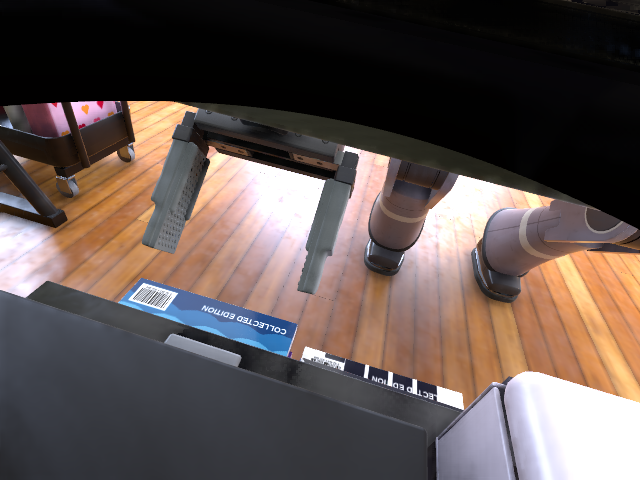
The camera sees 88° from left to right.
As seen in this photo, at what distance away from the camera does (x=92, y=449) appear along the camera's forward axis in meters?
0.139

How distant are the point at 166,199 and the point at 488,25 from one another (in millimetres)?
203

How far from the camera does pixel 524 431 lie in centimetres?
13.6

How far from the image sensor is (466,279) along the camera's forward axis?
86.6cm

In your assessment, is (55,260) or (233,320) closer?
(233,320)

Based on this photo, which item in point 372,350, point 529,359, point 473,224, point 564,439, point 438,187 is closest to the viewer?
point 564,439

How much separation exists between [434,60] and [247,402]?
0.550 ft

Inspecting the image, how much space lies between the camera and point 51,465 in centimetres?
13.3

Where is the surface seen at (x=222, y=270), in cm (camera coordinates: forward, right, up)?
(75.8, -22.2, -7.0)

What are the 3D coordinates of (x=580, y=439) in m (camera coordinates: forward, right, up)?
(0.128, 0.100, -0.077)

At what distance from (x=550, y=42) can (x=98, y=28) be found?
75 millimetres

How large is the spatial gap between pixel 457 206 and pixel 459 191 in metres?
0.117

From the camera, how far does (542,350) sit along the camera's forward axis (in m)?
0.728

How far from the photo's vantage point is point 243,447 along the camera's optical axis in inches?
5.84

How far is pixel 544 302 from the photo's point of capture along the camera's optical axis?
33.32 inches

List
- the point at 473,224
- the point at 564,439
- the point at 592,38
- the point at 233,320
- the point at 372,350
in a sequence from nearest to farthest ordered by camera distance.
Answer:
the point at 592,38
the point at 564,439
the point at 233,320
the point at 372,350
the point at 473,224

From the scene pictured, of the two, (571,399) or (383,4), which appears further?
(571,399)

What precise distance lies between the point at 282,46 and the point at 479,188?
1.405 metres

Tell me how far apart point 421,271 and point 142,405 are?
78.8 cm

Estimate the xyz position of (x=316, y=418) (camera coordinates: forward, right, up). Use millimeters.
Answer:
(162, -2, -87)

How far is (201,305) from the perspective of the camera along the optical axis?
0.326m

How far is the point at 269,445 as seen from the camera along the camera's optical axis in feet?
0.494

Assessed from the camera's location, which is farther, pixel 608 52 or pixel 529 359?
pixel 529 359
